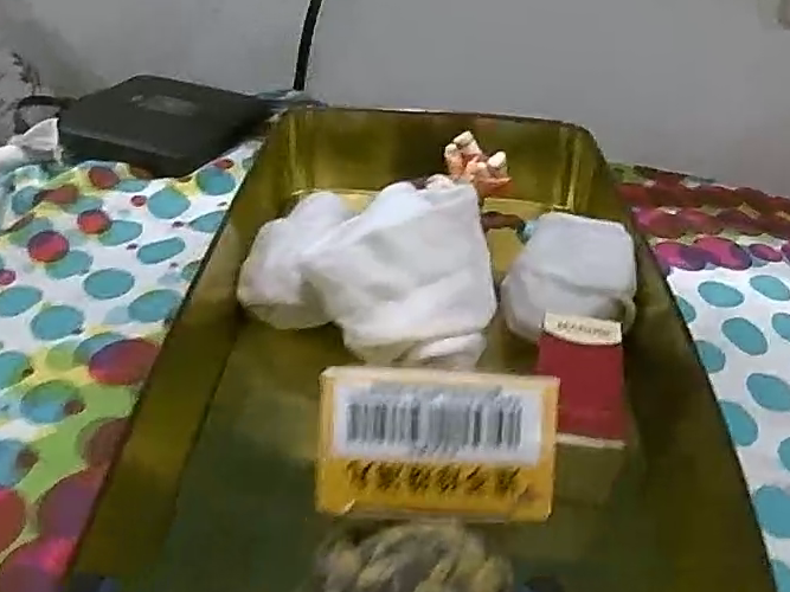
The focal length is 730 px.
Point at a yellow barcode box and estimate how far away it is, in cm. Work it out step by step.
Location: (437, 441)
Edge pixels: (318, 439), (554, 447)
Apparent size = √((554 - 318)² + (447 - 439)²) = 236 px
Physical size ≈ 5.0 cm
Depth = focal length × physical size / apparent size = 730 × 5.0 / 236 = 15.5 cm
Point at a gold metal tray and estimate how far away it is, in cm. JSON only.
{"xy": [136, 469], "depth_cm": 18.4}
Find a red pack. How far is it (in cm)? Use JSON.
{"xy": [585, 383], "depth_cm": 21.6}
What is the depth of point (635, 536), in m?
0.21
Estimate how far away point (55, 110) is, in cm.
46.2
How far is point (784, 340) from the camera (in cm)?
28.7
